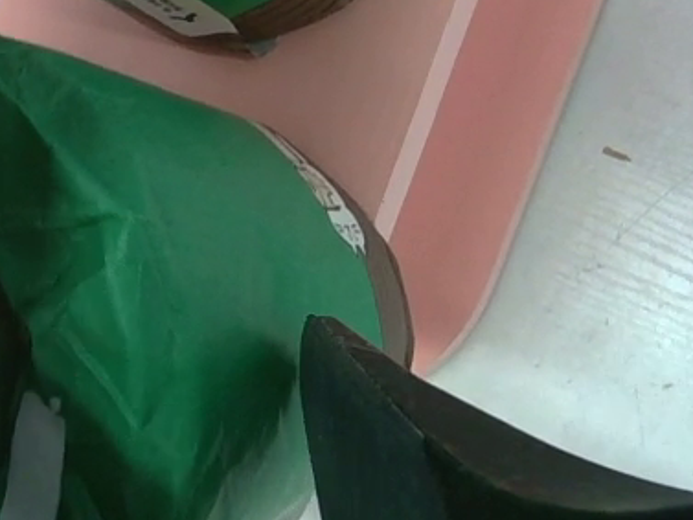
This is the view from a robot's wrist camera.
Is pixel (574, 164) nearer to the point the photo was taken from than pixel (208, 408)?
A) No
B) Yes
Answer: A) No
i need the depth for pixel (429, 515)
A) 82 mm
B) 148 mm
Answer: A) 82 mm
Give the depth of pixel (186, 331) relative to the camera.
A) 69 mm
B) 120 mm
C) 22 mm
D) 39 mm
Answer: B) 120 mm
From where this photo was taken, how far away is pixel (61, 294)?
A) 113 mm
B) 16 mm
C) 31 mm
D) 59 mm
Answer: A) 113 mm
What distance is there between pixel (61, 294) and pixel (429, 515)?
A) 16 mm
B) 118 mm
C) 32 mm
D) 61 mm
Answer: D) 61 mm
